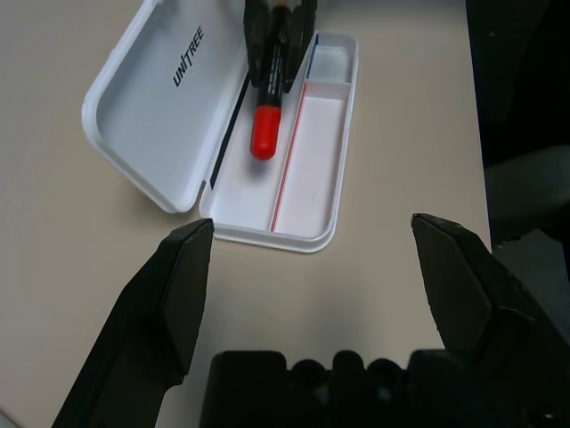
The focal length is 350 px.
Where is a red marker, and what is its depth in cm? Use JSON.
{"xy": [270, 97], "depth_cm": 22.5}
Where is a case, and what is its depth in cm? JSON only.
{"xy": [169, 106], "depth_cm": 20.3}
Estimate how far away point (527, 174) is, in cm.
39.1
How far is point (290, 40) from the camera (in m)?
0.23
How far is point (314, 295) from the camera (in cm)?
20.6
